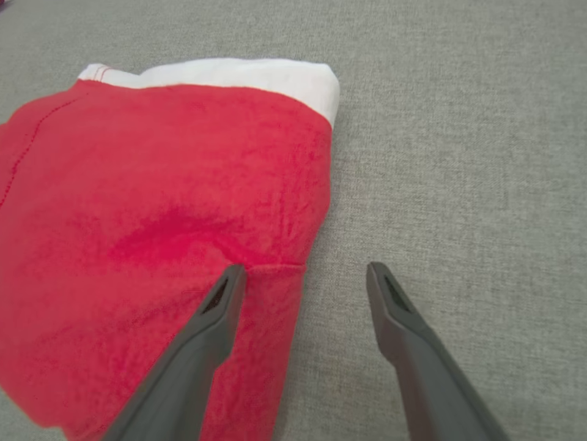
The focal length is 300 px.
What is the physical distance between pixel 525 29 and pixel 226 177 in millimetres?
174

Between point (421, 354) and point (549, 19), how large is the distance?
0.195 m

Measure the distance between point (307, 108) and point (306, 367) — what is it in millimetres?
105

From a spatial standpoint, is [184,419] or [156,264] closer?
[184,419]

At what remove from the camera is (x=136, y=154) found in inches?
5.10

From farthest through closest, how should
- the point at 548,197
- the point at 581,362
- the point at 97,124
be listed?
1. the point at 97,124
2. the point at 548,197
3. the point at 581,362

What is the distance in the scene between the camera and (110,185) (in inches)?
4.87

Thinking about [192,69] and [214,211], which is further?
[192,69]

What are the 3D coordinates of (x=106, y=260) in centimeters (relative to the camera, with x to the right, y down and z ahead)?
(-7.3, 1.5, 11.8)

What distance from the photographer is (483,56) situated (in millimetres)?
154

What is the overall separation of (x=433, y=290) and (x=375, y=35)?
0.476ft

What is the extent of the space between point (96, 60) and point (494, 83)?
10.17 inches

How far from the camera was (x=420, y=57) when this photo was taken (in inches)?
6.37

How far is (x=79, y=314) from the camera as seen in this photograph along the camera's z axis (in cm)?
10.9

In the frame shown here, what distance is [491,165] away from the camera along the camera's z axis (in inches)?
5.12

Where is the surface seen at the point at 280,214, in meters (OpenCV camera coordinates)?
(-0.005, -0.002, 0.113)

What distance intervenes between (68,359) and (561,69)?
0.248 meters

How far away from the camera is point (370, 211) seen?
134 millimetres

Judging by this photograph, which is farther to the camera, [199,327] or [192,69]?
[192,69]

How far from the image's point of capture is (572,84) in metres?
0.138

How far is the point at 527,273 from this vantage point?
4.39 inches

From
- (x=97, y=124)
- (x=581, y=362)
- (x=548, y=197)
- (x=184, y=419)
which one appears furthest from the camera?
(x=97, y=124)

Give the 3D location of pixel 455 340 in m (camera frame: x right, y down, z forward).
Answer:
(0.061, 0.045, 0.109)
